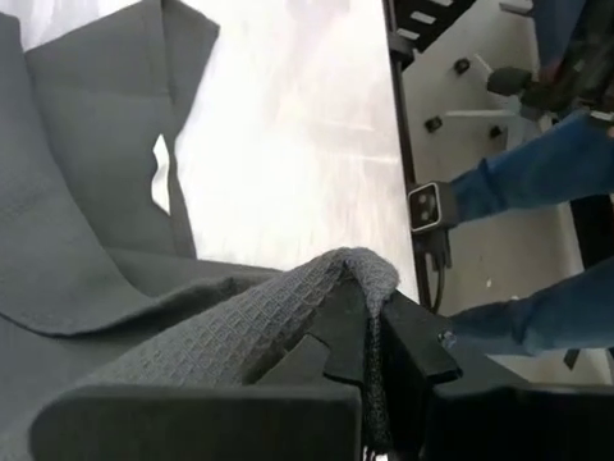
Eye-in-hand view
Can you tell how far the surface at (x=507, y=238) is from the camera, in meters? 1.641m
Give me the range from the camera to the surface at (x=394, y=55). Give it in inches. 19.6in
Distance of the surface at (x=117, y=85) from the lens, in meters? 0.355m
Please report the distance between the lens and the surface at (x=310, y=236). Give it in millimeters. 386mm
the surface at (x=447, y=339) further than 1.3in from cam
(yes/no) yes
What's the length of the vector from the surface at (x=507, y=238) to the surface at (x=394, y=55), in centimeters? 136.6cm
